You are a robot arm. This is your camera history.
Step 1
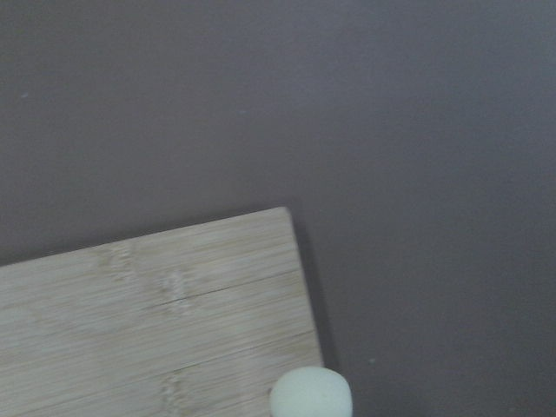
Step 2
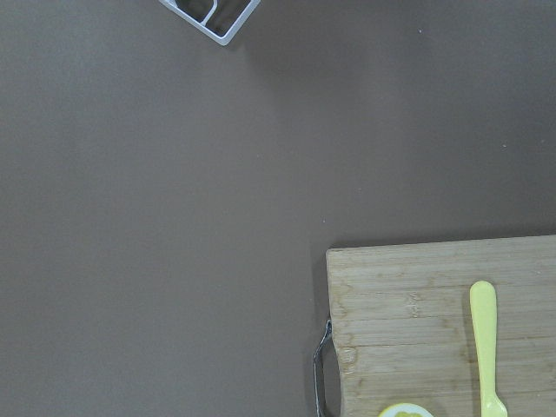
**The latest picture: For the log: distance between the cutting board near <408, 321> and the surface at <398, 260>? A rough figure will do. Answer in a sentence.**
As the crow flies, the cutting board near <408, 321> to the surface at <398, 260> is 5cm.

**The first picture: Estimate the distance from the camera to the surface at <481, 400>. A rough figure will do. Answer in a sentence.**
The surface at <481, 400> has a depth from the camera of 24cm.

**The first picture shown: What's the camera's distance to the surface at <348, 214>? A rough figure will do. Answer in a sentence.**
The distance from the camera to the surface at <348, 214> comes out to 24cm.

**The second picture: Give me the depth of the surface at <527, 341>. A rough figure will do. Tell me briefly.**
The depth at the surface at <527, 341> is 35cm.

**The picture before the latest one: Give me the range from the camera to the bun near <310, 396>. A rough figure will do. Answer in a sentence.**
Judging by eye, the bun near <310, 396> is 16cm from the camera.

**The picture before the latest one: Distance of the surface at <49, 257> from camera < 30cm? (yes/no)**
Yes.

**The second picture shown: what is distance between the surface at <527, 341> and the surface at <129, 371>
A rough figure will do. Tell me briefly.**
The surface at <527, 341> and the surface at <129, 371> are 36cm apart.

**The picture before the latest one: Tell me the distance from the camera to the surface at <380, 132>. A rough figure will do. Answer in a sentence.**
The z-distance from the camera to the surface at <380, 132> is 25cm.

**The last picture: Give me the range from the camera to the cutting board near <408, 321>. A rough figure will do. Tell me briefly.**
The depth of the cutting board near <408, 321> is 35cm.

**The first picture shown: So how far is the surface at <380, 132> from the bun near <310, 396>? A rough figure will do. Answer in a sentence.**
The 3D distance between the surface at <380, 132> and the bun near <310, 396> comes to 16cm.

